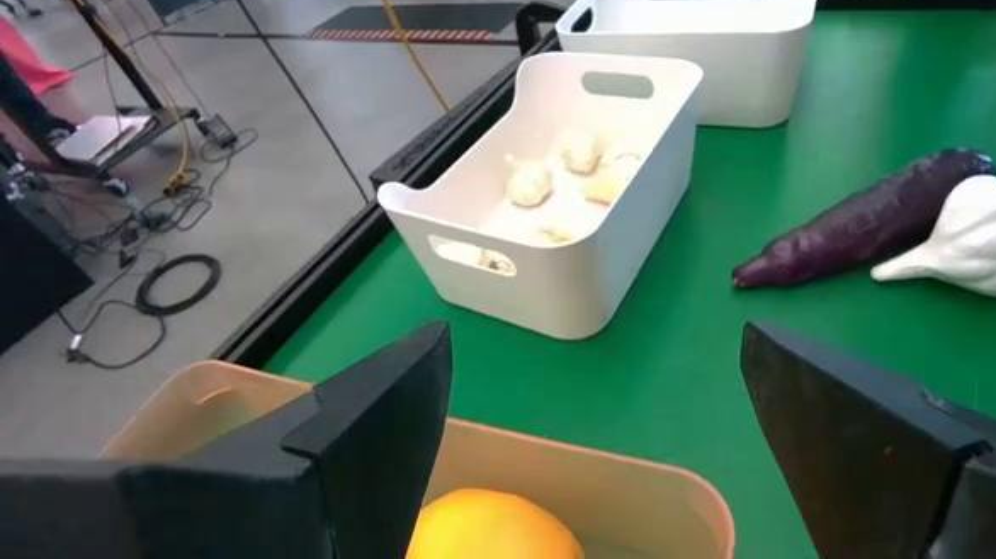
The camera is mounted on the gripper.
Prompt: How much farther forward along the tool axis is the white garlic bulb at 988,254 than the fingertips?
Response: Around 6.1 in to go.

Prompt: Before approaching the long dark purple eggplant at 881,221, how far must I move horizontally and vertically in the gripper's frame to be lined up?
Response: The alignment correction needed for the long dark purple eggplant at 881,221 in the tool frame is 6.9 in right and 1.1 in down.

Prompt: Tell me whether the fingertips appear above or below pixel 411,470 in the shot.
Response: The fingertips appear above pixel 411,470 in the shot.

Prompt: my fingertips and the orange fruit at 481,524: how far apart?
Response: The fingertips are 4.9 in from the orange fruit at 481,524.

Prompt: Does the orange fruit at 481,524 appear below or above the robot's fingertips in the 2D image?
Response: In the 2D image, the orange fruit at 481,524 is below the robot's fingertips.

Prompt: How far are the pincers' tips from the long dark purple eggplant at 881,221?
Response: approx 10.5 in

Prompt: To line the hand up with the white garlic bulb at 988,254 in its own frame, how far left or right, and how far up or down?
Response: In gripper coordinates, pointing the fingers straight at the white garlic bulb at 988,254 calls for a shift of 8.0 in right and 1.3 in down.

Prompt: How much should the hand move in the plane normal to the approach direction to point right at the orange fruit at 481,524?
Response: To center the orange fruit at 481,524 on the tool axis, the gripper moves 1.4 in left and 4.1 in down.

